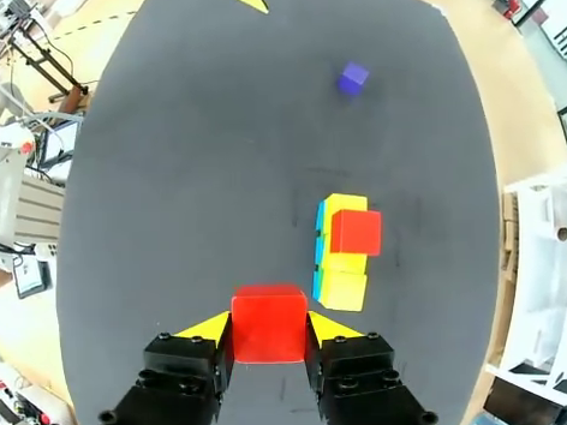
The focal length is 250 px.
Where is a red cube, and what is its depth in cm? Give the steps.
Pixel: (357, 231)
Edges: (354, 253), (357, 211)
Size in pixels = √((357 - 354)² + (253 - 211)²) = 42 px
Physical size ≈ 2.9 cm
Depth = focal length × physical size / size in pixels = 250 × 2.9 / 42 = 17.3 cm
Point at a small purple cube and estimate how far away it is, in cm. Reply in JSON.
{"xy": [354, 75], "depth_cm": 27.8}
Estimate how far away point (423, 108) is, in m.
0.31
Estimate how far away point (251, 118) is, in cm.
29.6
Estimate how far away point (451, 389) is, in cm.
26.7
